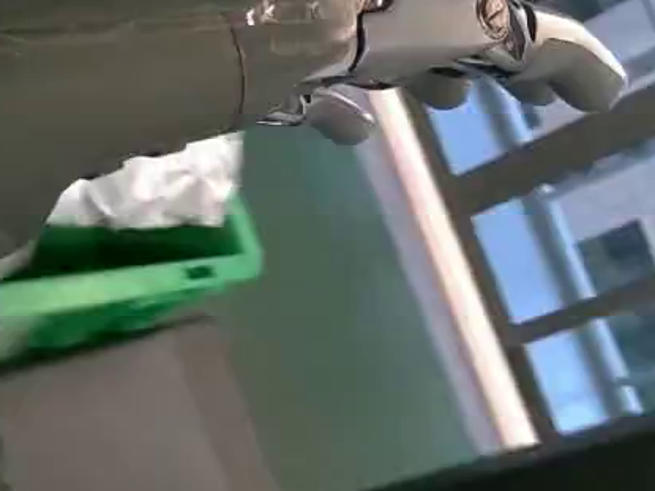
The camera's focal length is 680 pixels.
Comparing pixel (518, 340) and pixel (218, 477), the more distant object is pixel (518, 340).
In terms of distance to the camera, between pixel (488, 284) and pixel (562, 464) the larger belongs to pixel (488, 284).
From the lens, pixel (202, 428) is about 47.0 cm away.
